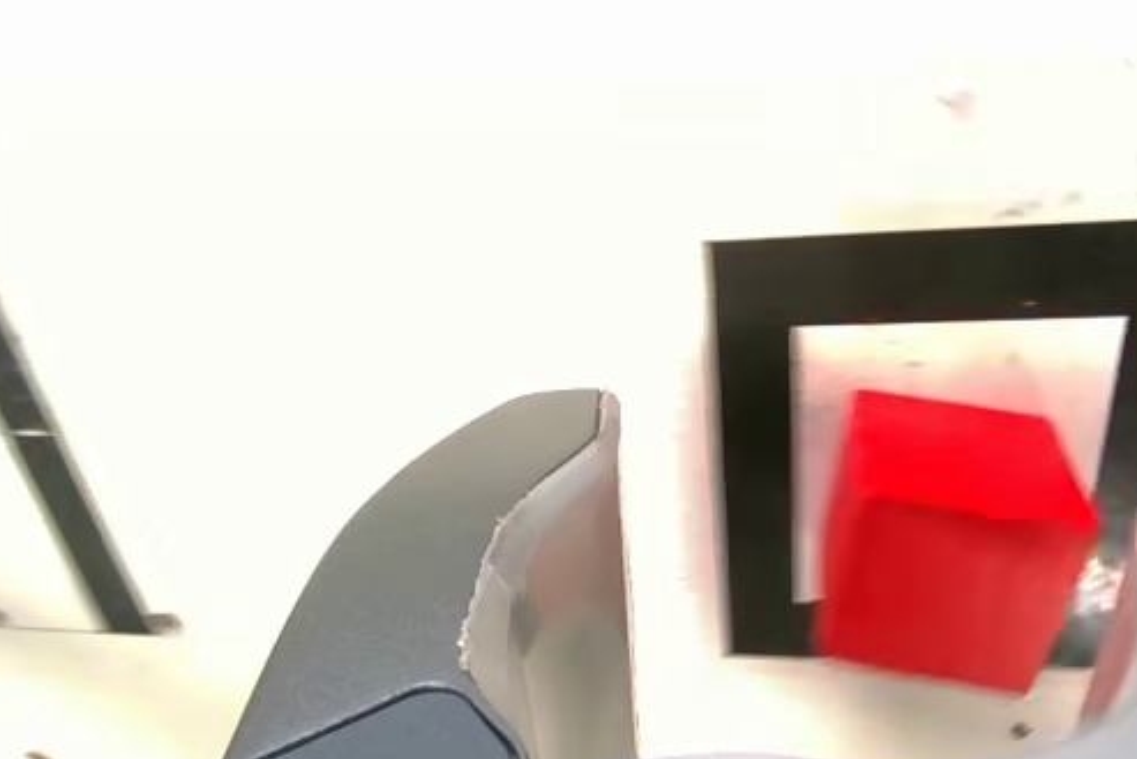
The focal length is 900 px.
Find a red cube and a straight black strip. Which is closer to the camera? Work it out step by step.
Red cube: pixel (949, 531), depth: about 15.7 cm
Straight black strip: pixel (8, 402), depth: about 23.3 cm
Depths: 15.7 < 23.3
Closer: red cube
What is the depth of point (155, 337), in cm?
21.4
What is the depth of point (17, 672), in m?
0.292
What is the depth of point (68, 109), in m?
0.188
